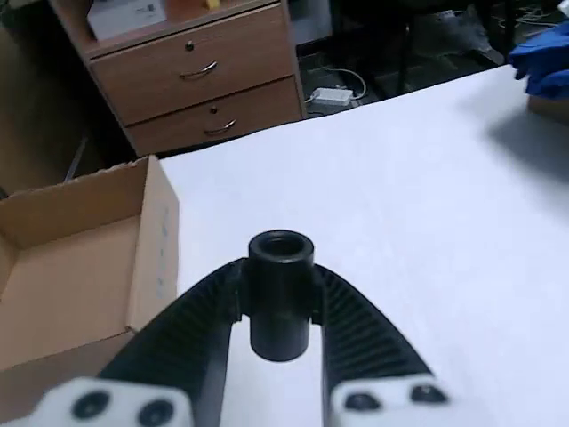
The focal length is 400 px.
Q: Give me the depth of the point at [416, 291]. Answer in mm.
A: That's 248 mm.
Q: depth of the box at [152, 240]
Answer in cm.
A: That's 26 cm.
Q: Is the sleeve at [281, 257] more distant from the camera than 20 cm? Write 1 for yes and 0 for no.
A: 0
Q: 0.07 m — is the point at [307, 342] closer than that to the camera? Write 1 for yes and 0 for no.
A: 0
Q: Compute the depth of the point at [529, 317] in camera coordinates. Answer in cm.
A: 22 cm, roughly.
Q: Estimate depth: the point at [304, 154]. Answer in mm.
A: Roughly 363 mm.
